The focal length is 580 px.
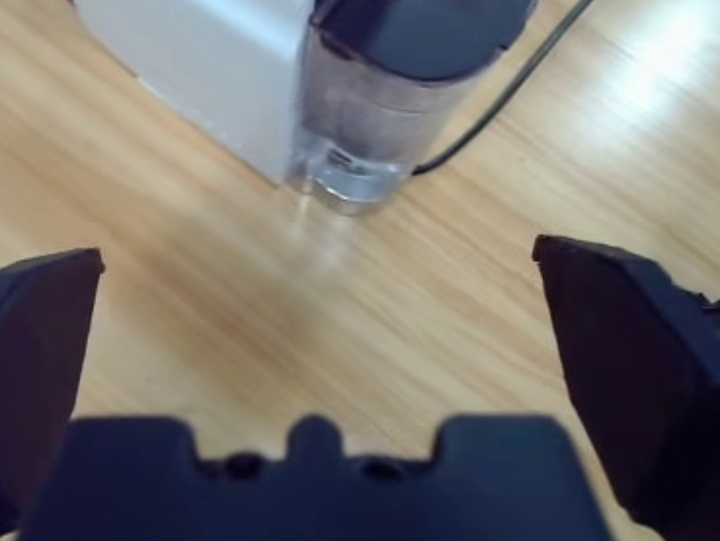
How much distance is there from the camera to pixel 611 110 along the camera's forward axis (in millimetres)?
460

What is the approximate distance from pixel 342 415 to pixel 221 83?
0.212 meters

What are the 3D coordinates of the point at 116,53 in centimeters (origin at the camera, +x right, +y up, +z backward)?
(-17.0, 15.1, -39.5)

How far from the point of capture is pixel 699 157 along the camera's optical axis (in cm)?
46.3

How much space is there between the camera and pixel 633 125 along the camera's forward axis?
0.460m

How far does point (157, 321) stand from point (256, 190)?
11.1 centimetres

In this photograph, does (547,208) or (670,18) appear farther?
(670,18)

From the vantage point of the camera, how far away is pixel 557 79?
1.509 feet

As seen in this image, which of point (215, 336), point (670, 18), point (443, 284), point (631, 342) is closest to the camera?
point (631, 342)

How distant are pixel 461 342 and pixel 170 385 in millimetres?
192

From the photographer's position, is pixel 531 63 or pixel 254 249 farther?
pixel 531 63

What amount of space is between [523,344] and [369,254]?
0.395 ft

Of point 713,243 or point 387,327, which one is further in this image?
point 713,243

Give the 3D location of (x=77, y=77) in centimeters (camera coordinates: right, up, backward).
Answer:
(-19.8, 13.5, -39.3)

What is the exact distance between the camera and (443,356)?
38.9cm

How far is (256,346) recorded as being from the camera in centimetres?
36.8

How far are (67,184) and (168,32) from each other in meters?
0.132

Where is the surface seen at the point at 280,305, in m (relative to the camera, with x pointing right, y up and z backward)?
(-0.053, -0.023, -0.378)

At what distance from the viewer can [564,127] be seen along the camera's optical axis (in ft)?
1.476

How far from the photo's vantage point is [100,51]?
40.2 centimetres

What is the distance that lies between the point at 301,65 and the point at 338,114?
3.1 cm

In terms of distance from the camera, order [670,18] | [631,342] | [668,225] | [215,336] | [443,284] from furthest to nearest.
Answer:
[670,18] → [668,225] → [443,284] → [215,336] → [631,342]

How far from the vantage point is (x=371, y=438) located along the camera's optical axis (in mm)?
366
